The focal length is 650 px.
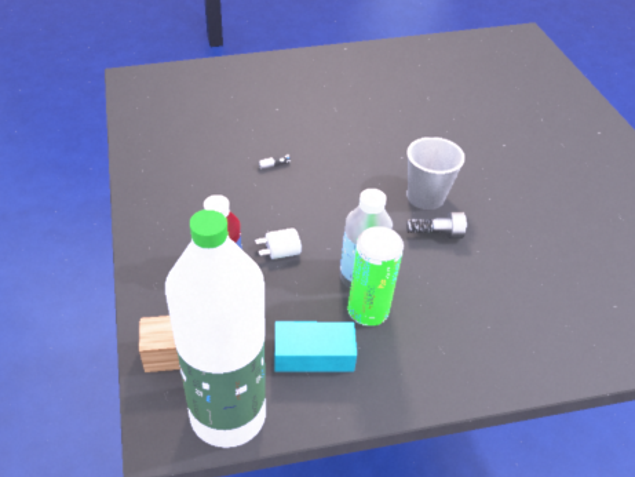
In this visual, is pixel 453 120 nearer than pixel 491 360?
No

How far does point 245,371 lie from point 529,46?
1008mm

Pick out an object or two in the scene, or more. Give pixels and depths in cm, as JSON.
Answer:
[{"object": "charger", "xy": [281, 244], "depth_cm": 89.9}, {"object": "cup", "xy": [427, 182], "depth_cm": 95.1}, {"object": "bottle", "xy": [219, 332], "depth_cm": 55.7}, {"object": "can", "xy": [375, 275], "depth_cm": 76.5}]

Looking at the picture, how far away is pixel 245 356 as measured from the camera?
1.971 feet

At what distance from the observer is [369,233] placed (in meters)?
0.769

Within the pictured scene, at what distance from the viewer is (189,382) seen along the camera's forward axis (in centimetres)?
63.7

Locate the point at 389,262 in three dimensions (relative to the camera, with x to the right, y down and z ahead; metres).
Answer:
(0.081, 0.028, 0.751)

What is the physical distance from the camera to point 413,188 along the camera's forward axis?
0.977m

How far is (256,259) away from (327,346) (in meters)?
0.195

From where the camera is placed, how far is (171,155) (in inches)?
41.73

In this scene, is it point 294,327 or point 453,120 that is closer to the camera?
point 294,327

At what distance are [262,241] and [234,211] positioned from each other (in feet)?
0.292

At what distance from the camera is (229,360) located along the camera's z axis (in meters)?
0.591

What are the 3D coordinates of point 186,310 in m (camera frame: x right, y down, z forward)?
(-0.112, 0.062, 0.547)

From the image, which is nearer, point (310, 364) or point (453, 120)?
point (310, 364)

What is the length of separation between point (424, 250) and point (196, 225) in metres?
0.492

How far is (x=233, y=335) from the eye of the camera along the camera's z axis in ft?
1.858

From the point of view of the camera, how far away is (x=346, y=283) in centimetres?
88.2
